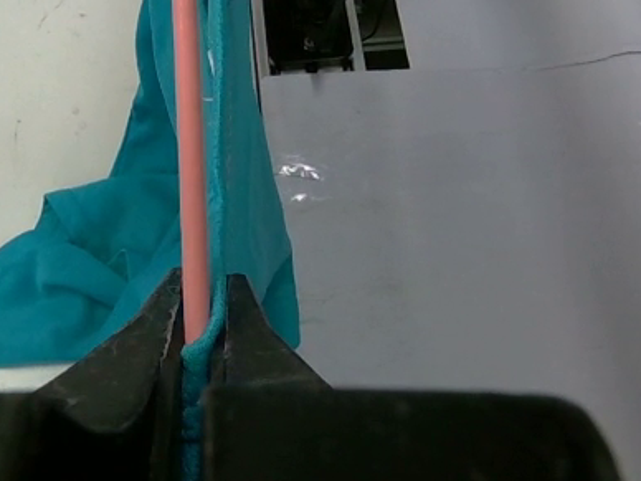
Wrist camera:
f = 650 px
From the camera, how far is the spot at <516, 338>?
Roughly 46.9 centimetres

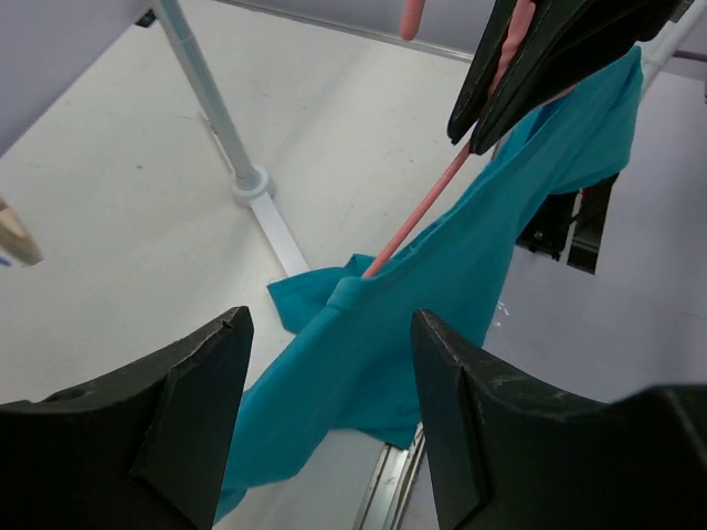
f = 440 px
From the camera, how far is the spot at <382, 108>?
Roughly 68.2 centimetres

